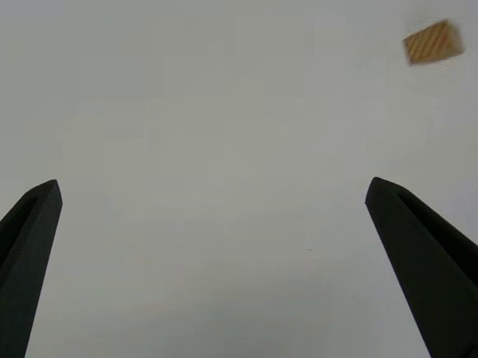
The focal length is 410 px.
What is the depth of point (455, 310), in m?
0.082
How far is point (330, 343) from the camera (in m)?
0.351
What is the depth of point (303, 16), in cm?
37.2
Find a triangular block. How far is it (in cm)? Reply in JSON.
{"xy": [432, 41], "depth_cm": 34.5}
